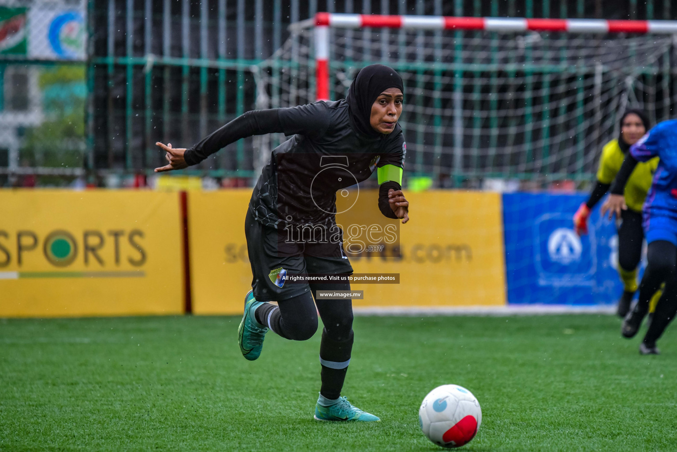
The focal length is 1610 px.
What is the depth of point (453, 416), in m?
6.844
